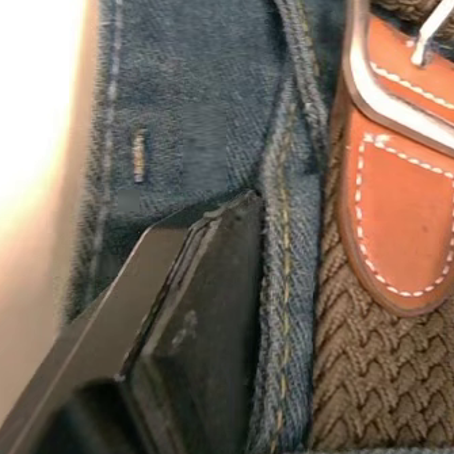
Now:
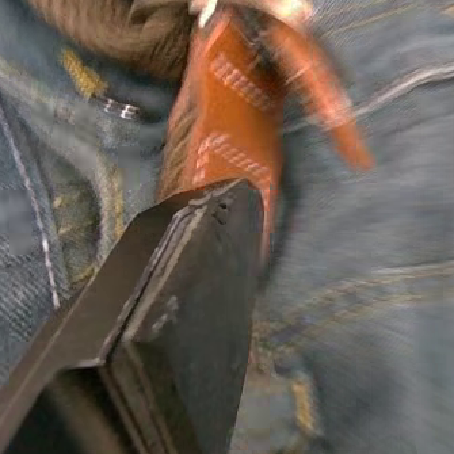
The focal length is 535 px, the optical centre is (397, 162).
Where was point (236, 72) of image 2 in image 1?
moved
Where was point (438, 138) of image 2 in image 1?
out of view
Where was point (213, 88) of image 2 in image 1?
moved
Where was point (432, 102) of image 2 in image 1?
out of view
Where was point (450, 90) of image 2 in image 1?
out of view
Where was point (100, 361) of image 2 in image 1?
on the gripper
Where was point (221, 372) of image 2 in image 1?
on the gripper
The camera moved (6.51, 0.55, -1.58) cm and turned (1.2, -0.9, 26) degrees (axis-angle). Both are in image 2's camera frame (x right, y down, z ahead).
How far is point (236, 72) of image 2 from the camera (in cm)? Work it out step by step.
In image 1: it moved, so can't triangulate
Estimated depth ≈ 11.6 cm
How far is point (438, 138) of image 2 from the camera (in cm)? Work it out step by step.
In image 1: out of view, so can't triangulate
Estimated depth ≈ 16.1 cm
